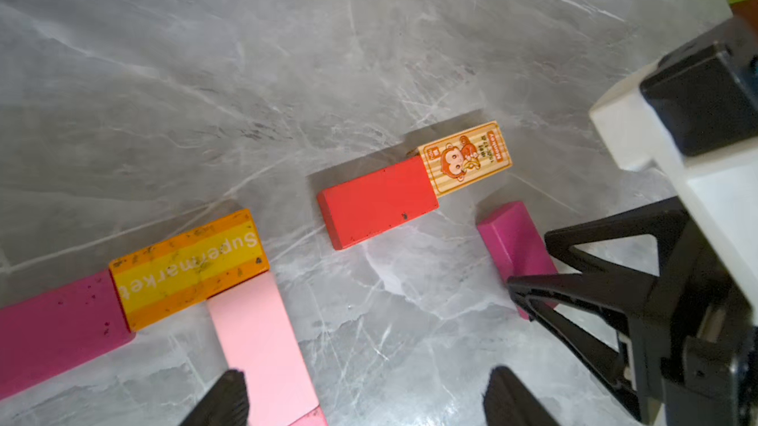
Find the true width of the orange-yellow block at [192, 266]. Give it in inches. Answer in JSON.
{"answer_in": 1.1}

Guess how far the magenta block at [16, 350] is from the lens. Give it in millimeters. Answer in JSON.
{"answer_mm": 137}

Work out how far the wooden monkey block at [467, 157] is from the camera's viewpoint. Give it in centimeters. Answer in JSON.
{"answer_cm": 22.4}

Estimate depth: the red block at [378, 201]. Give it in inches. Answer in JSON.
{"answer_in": 7.8}

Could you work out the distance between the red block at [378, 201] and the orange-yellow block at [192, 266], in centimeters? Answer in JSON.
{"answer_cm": 9.1}

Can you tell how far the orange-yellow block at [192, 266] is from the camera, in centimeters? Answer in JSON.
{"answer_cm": 16.3}

